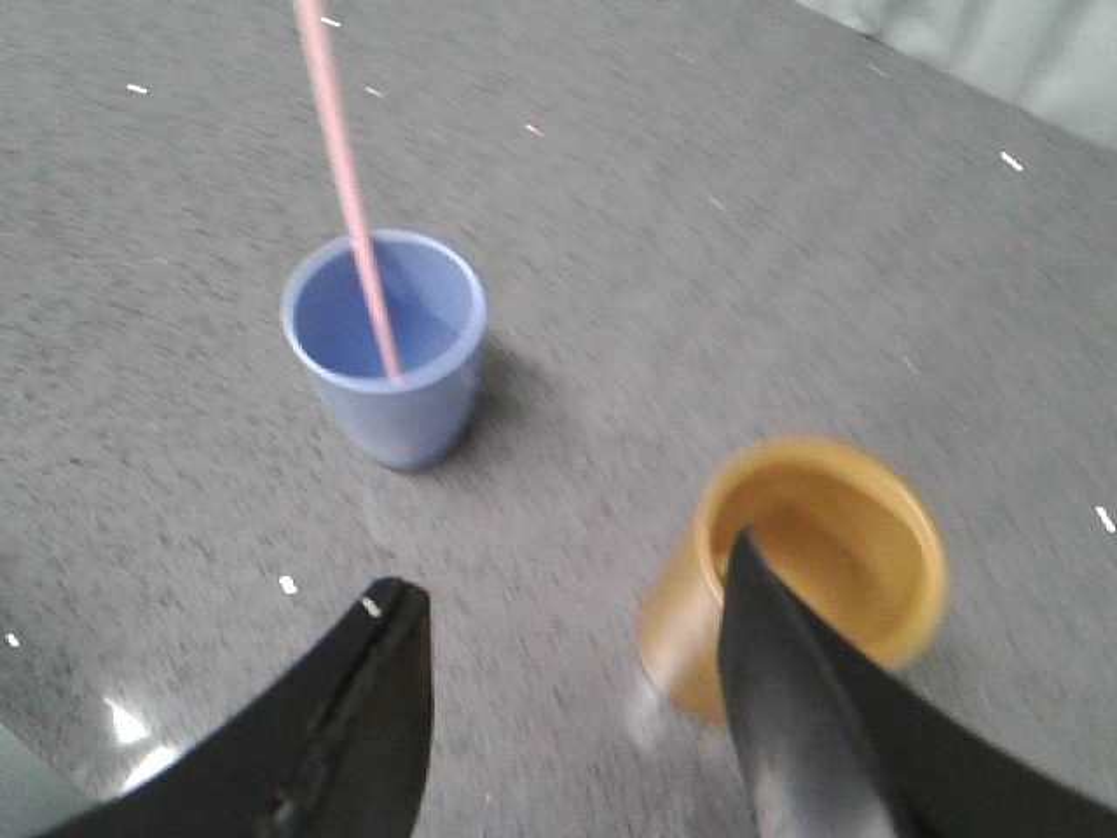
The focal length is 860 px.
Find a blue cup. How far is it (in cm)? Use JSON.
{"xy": [409, 419], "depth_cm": 36.1}
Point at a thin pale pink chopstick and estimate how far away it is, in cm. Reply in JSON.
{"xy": [335, 121], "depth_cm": 33.4}
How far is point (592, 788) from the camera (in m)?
0.362
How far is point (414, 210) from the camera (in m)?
0.511
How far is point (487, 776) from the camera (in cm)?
36.2
